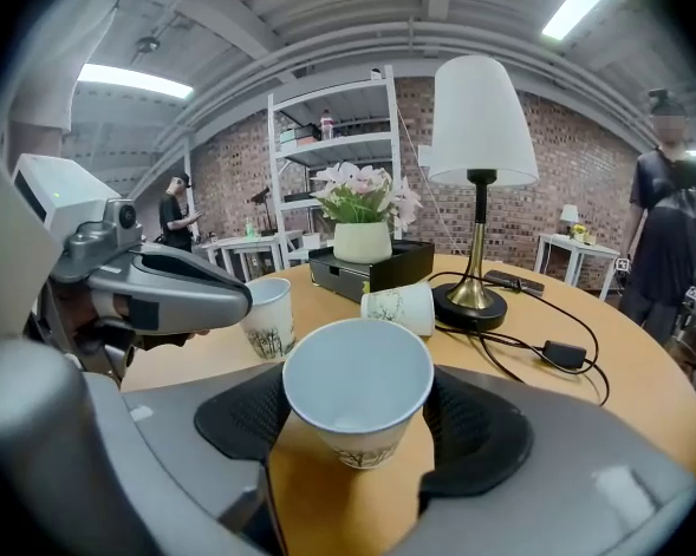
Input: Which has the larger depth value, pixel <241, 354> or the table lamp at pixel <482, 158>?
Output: pixel <241, 354>
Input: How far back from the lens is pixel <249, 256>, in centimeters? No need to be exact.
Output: about 243 cm
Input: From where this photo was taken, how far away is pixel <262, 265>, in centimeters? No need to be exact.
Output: about 244 cm
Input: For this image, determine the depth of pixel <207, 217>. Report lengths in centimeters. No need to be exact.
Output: about 241 cm
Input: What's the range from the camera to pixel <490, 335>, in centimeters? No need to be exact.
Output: about 20 cm
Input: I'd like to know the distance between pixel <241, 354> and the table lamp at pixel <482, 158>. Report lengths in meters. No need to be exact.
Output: about 0.38 m
